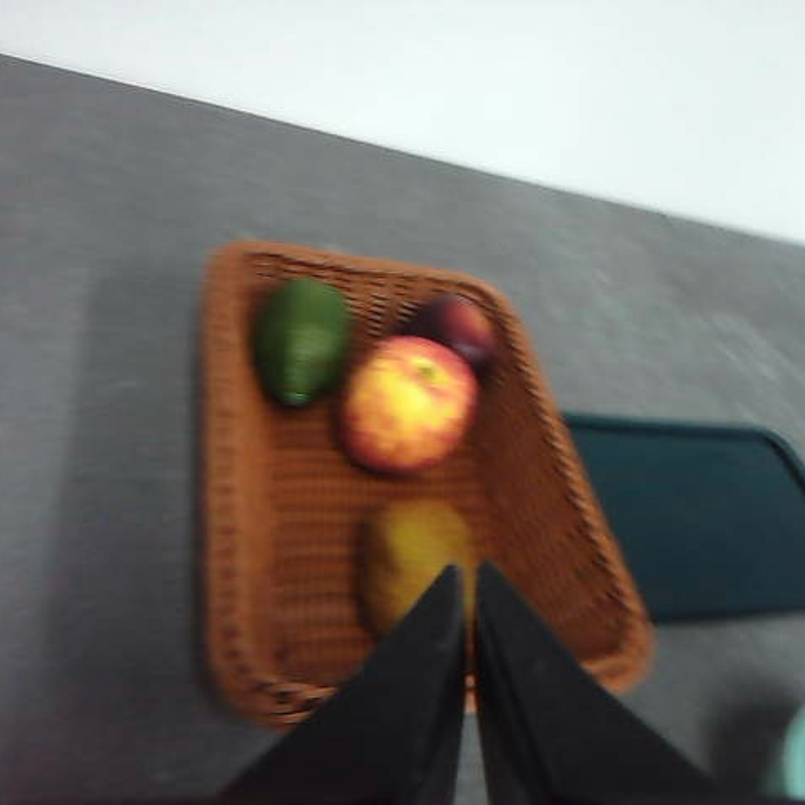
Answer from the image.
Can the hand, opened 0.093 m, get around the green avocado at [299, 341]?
Yep
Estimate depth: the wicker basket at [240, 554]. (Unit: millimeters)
About 307 mm
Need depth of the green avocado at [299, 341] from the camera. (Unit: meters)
About 0.410 m
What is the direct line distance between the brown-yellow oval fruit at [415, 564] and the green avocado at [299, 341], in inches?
About 5.6 in
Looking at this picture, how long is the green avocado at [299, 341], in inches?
About 3.0 in
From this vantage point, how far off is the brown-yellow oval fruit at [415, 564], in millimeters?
About 340 mm
